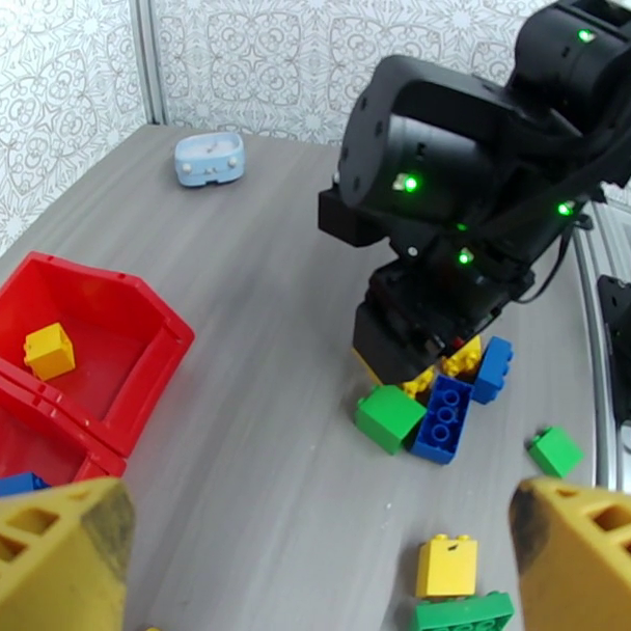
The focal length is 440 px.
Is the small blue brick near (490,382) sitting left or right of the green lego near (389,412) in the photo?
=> right
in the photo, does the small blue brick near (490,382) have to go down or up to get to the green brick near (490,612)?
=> down
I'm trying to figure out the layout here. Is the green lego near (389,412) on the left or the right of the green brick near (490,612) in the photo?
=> left
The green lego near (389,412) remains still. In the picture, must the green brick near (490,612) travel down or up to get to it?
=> up
